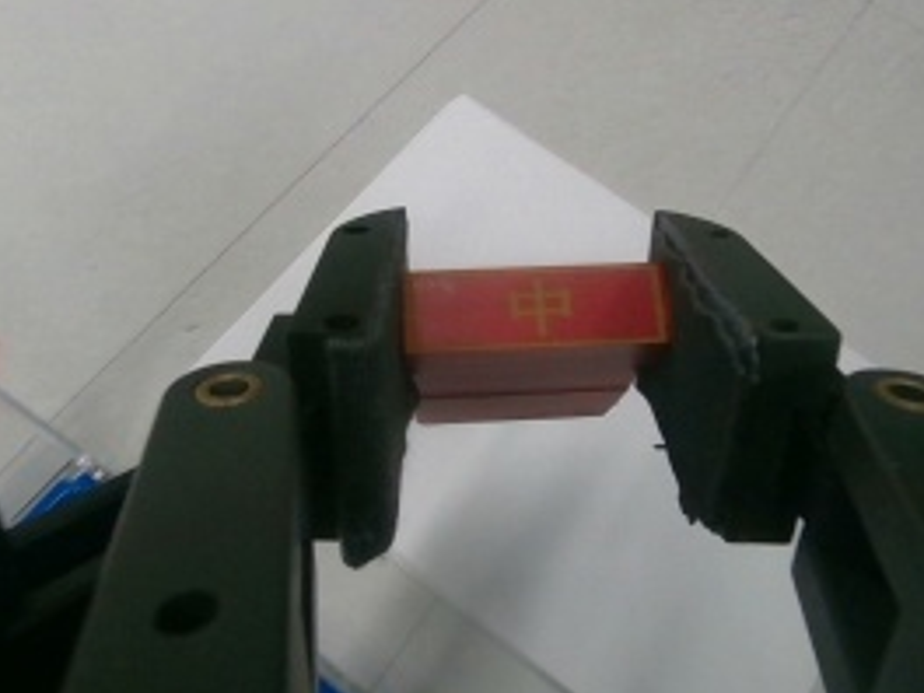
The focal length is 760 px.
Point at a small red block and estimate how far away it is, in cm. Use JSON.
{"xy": [537, 313], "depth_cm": 9.8}
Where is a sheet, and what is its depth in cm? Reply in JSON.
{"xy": [523, 505], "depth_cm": 16.8}
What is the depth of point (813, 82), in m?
0.224
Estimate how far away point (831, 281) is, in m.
0.197
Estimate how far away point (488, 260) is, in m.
0.191
